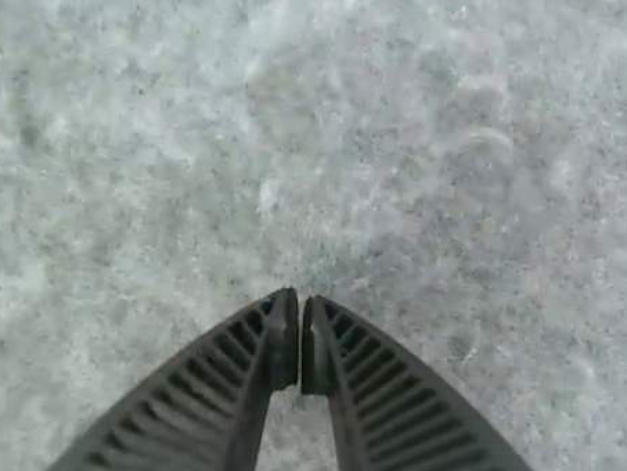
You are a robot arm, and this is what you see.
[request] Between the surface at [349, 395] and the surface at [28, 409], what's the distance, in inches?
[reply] 3.3 inches
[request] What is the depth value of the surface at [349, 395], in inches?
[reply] 4.0 inches
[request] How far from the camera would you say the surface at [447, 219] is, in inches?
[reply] 6.9 inches
